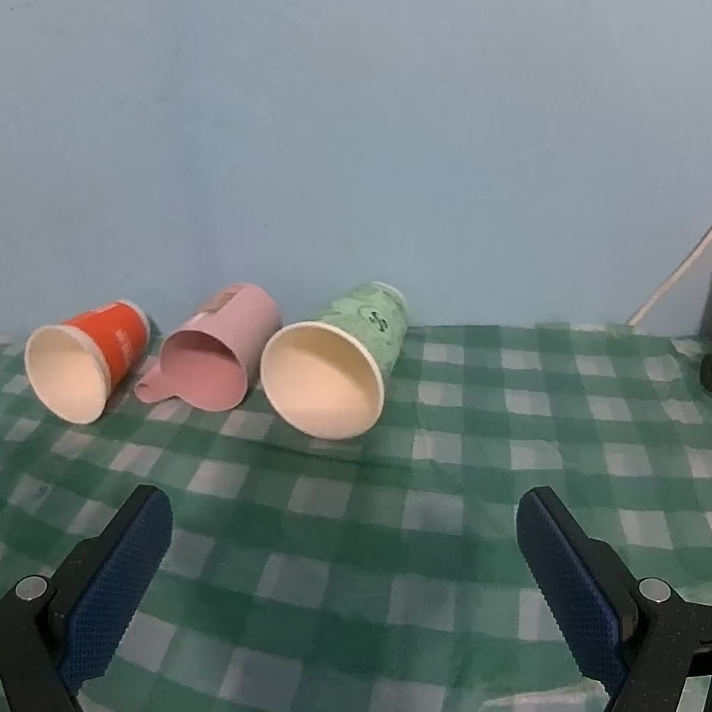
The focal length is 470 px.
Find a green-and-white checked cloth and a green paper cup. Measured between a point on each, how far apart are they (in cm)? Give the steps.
Green-and-white checked cloth: at (341, 666), depth ≈ 18.9 cm
Green paper cup: at (325, 370), depth ≈ 33.7 cm
Difference across the image ≈ 14.0 cm
Depth difference = 33.7 - 18.9 = 14.8 cm
Straight-line distance = √(difference across the image² + depth difference²) = √(14.0² + 14.8²) = 20.4 cm
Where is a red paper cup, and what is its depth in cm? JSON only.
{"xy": [106, 346], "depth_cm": 34.6}
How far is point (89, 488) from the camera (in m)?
0.289
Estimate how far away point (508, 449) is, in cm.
30.3
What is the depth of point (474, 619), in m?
0.204
